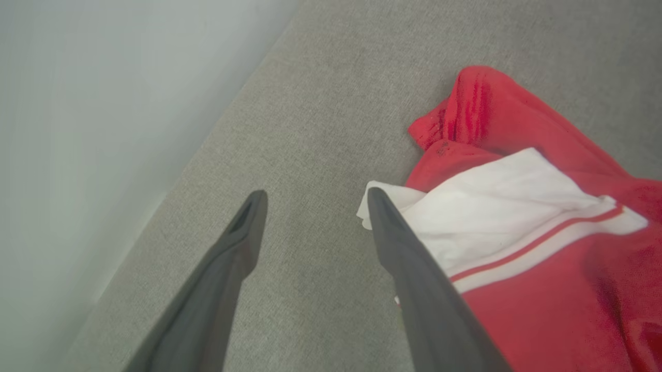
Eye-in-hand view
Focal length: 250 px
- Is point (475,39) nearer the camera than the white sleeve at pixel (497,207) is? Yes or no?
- No.
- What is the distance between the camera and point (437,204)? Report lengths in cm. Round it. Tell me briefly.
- Somewhere near 16 cm.
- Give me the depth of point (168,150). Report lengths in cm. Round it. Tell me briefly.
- 43 cm from the camera.
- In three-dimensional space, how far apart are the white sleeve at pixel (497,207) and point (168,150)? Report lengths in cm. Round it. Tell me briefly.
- Roughly 47 cm.
